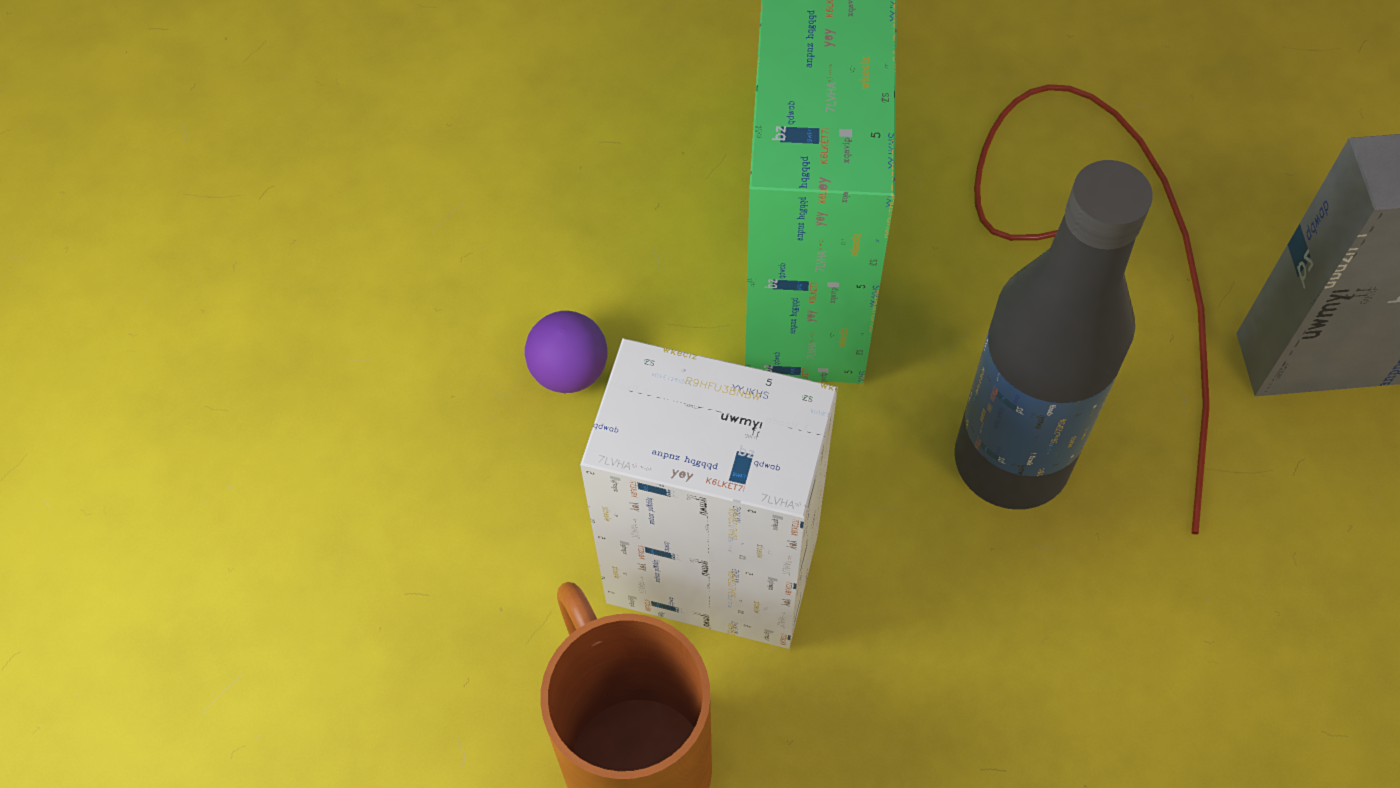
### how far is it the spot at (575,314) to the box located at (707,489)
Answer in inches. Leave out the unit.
8.2

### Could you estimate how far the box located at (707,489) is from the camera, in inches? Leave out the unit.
24.2

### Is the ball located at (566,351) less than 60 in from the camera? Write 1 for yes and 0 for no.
1

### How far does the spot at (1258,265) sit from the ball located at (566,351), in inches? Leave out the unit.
15.0

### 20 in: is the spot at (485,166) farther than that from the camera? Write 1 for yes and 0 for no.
1

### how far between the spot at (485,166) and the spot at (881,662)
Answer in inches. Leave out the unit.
14.2

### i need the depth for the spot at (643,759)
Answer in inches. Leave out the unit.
28.4

